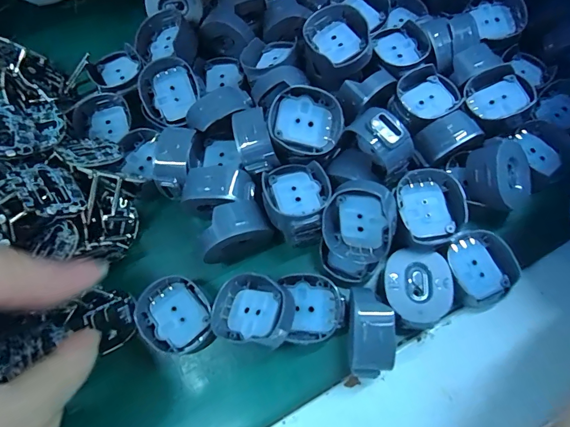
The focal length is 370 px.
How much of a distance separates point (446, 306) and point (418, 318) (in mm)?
11

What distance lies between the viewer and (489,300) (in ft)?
0.451

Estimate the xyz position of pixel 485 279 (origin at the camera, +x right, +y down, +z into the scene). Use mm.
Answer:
(78, 26, 138)

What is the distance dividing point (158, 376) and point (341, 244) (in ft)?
0.277

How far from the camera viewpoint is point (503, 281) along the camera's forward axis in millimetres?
137

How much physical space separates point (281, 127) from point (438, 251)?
77 millimetres

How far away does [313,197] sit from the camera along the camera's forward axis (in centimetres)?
14.3

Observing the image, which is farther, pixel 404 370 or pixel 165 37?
pixel 165 37

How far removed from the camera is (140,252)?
0.159 meters

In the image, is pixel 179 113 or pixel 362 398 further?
pixel 179 113

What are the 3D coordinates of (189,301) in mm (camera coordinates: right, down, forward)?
(-36, 34, 144)

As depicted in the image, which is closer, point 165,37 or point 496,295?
point 496,295

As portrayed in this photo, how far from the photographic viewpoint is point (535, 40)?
0.171 m

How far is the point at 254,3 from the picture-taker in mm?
183

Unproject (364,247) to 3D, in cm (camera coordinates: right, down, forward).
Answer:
(3.0, 1.3, 13.6)

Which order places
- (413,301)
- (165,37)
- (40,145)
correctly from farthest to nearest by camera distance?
(165,37)
(40,145)
(413,301)

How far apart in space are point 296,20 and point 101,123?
102 mm

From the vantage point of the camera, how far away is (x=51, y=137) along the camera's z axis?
15.4 centimetres

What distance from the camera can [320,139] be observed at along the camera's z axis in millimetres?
146

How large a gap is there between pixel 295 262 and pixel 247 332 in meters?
0.036

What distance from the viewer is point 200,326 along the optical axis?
141mm

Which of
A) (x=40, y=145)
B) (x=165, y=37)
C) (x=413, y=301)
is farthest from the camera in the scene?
(x=165, y=37)

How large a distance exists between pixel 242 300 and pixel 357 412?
0.059m
